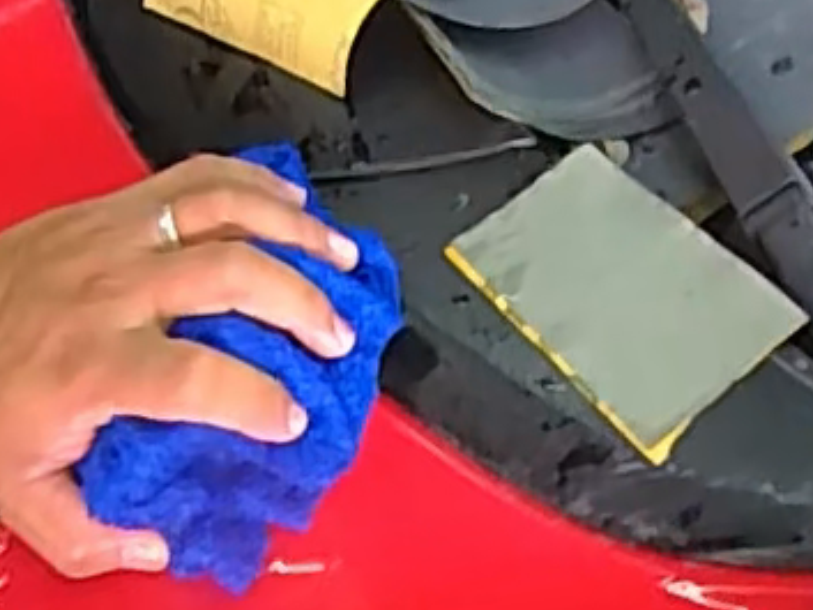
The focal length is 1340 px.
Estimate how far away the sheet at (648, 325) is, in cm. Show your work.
Edge pixels: (526, 187), (729, 392)
Real size ~ 10.1 cm
Size in pixels = sqrt((729 - 526)**2 + (392 - 187)**2) = 289 px
Distance from the camera = focal length * real size / size in pixels = 1340 * 10.1 / 289 = 46.8 cm
